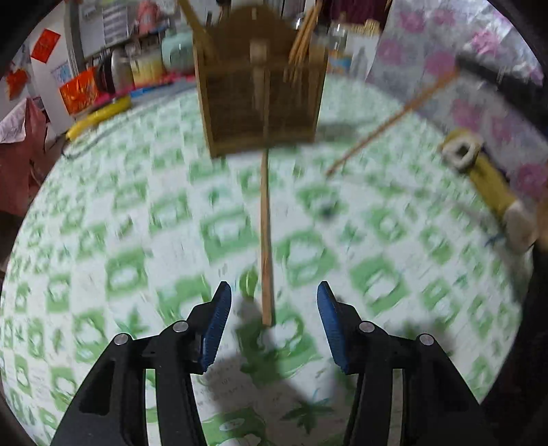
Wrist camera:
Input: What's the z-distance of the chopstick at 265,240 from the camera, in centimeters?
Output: approximately 16.8 centimeters
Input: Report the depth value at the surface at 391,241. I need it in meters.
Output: approximately 0.174 meters
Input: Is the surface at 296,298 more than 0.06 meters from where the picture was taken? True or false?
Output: true
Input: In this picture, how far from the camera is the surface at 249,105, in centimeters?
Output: approximately 19.7 centimeters
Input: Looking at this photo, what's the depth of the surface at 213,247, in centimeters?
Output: approximately 16.0 centimeters
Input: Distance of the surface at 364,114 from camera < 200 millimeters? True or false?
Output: false
